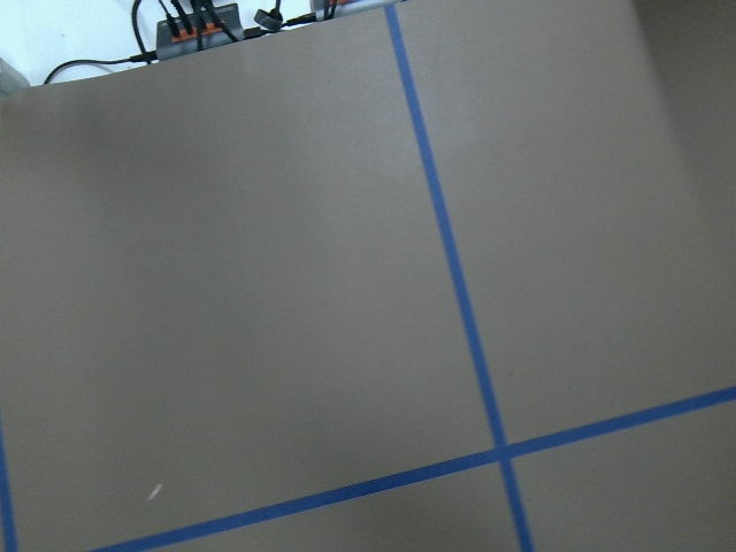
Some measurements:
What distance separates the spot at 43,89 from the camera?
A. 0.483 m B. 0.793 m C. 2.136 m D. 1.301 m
A
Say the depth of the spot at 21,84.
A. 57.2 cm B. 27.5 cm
A
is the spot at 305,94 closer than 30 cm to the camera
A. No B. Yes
A
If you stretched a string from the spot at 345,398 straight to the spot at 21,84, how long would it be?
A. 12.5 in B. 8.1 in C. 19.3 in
C
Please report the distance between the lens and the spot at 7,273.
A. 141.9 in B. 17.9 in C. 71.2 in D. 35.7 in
B
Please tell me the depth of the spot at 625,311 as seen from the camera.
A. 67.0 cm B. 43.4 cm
B
